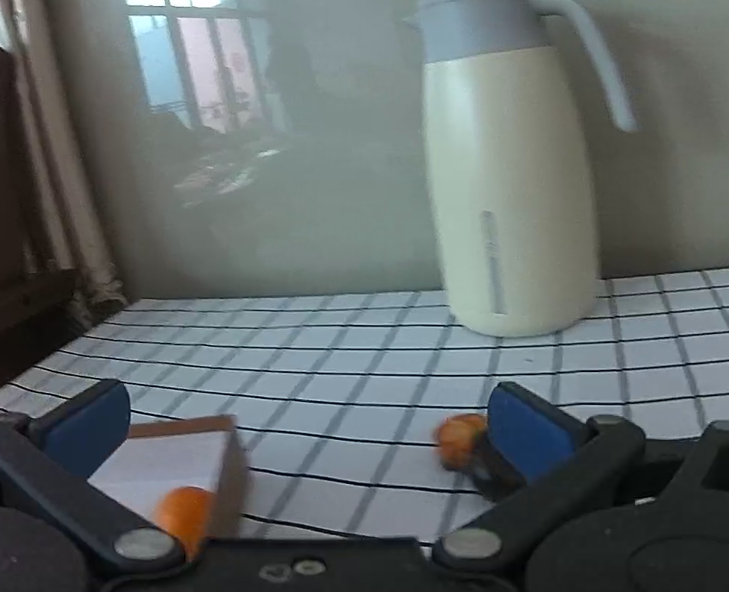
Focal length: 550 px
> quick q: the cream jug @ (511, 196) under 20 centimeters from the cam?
no
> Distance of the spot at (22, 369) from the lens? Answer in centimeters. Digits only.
60.4
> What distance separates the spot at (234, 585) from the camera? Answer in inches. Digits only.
2.1
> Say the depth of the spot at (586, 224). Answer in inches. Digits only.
15.8
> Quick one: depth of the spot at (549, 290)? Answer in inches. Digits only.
15.8
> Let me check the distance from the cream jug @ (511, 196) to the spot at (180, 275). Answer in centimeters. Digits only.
46.9
